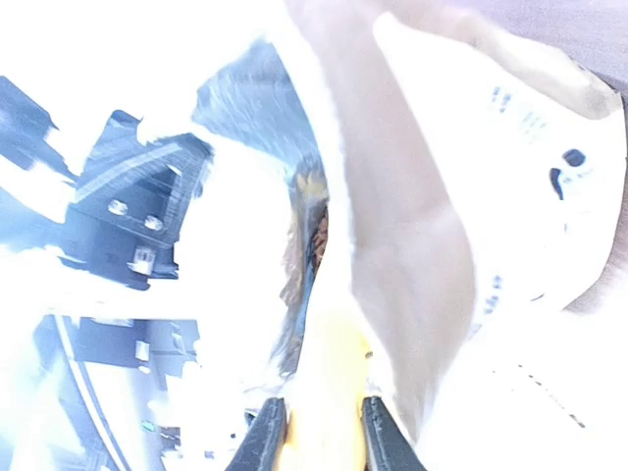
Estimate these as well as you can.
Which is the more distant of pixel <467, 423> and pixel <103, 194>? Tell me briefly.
It would be pixel <467, 423>.
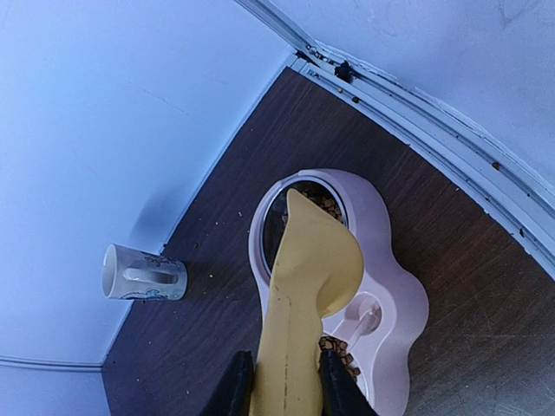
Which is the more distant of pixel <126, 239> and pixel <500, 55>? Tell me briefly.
It would be pixel <126, 239>.
